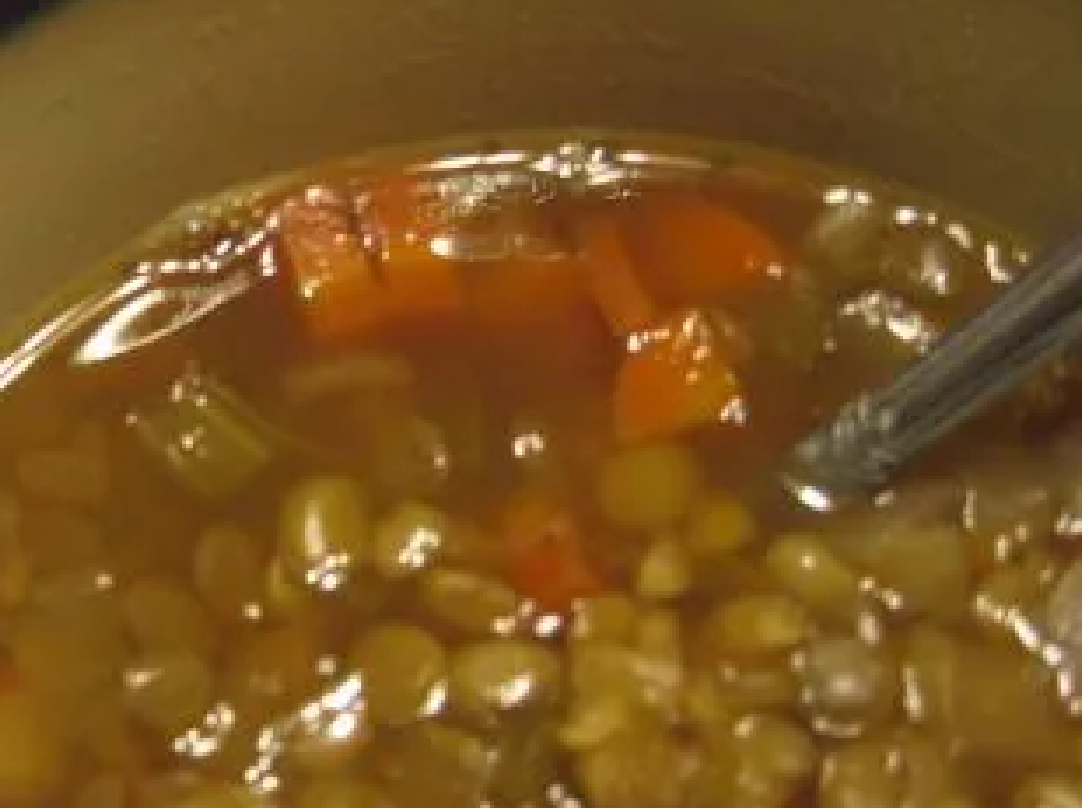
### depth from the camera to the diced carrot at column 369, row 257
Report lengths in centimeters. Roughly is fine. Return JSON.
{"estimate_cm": 31}

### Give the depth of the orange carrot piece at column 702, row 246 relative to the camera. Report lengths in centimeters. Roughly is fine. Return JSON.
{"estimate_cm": 32}

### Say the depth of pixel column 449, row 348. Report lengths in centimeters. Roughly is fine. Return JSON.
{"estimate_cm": 31}

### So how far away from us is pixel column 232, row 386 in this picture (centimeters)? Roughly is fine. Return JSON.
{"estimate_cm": 31}

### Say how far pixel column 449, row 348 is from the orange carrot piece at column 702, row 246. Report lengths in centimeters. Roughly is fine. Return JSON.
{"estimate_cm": 2}

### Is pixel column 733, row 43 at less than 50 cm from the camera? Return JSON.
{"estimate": true}

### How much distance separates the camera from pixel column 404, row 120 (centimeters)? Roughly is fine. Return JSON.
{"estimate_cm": 32}

